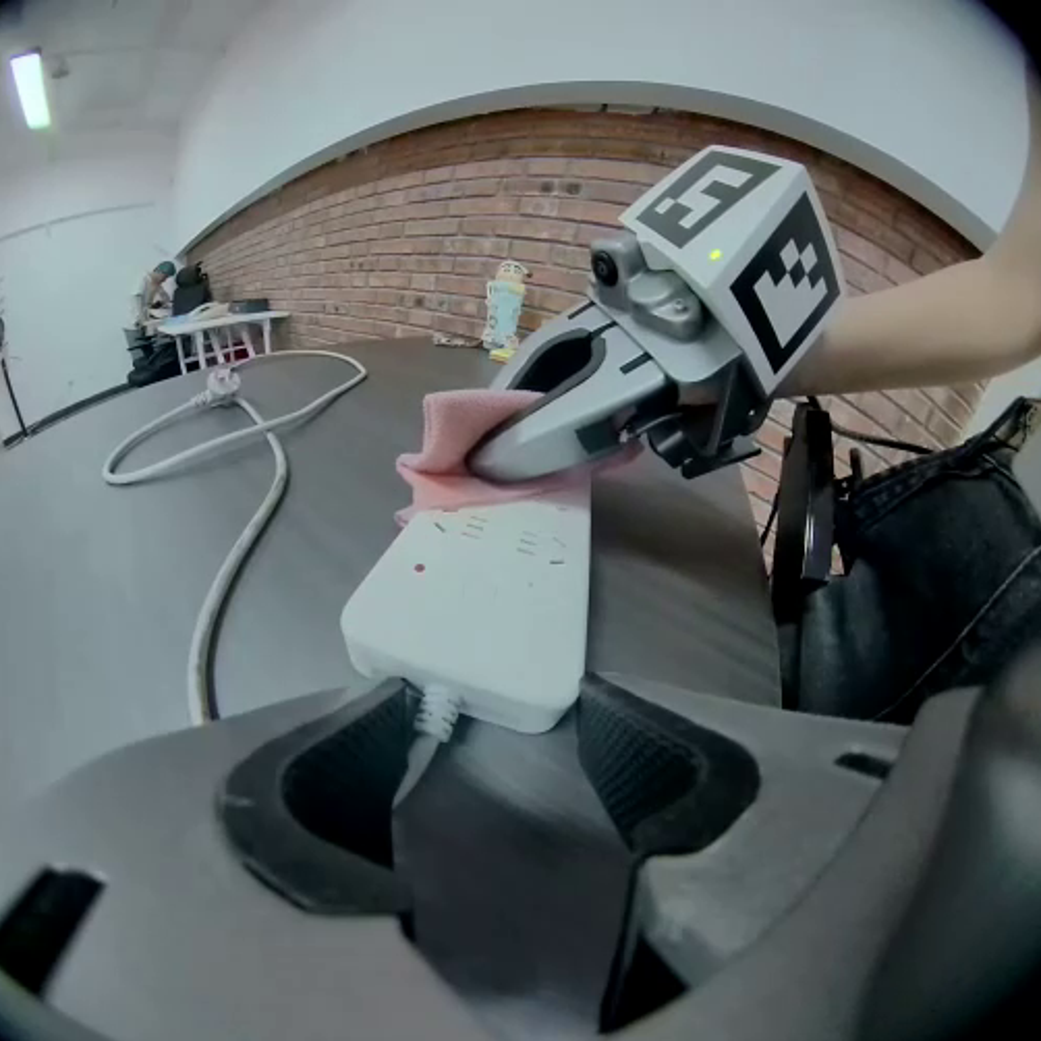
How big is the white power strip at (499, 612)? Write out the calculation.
Real size ≈ 8.8 cm
Edges: (348, 599), (586, 620)
Size in pixels = √((586 - 348)² + (620 - 599)²) = 239 px
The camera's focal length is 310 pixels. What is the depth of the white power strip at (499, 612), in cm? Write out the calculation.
Distance = focal length × real size / size in pixels = 310 × 8.8 / 239 = 11.4 cm
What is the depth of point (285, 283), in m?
1.268
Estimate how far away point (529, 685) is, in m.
0.090
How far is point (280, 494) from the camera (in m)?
0.187
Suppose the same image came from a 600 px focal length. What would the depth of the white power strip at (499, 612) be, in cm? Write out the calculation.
Distance = focal length × real size / size in pixels = 600 × 8.8 / 239 = 22.1 cm
